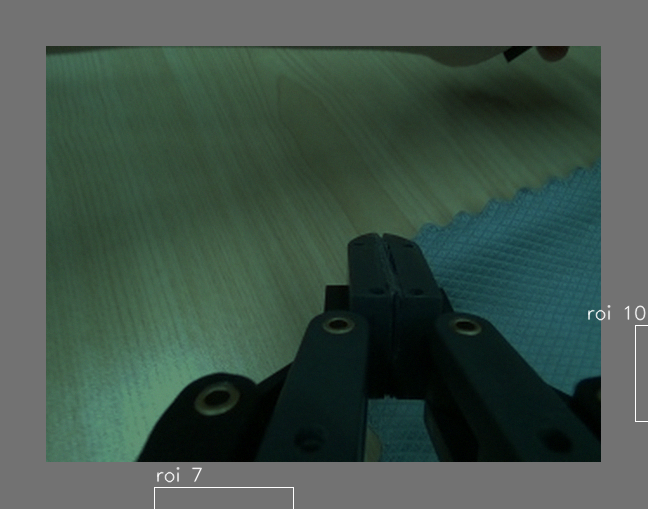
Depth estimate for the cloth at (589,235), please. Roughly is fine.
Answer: The depth is 14 cm.
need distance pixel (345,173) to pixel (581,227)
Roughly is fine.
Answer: I get 10 cm.
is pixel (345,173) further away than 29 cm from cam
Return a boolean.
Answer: False
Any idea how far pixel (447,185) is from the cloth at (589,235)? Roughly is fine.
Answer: I get 6 cm.
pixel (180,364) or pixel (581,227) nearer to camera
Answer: That's pixel (180,364).
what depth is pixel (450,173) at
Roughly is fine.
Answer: Maybe 16 cm.
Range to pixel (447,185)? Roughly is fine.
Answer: Roughly 15 cm from the viewpoint.
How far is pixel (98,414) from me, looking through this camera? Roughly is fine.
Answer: Estimated at 11 cm.
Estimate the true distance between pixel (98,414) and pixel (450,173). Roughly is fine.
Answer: Looks like 15 cm.
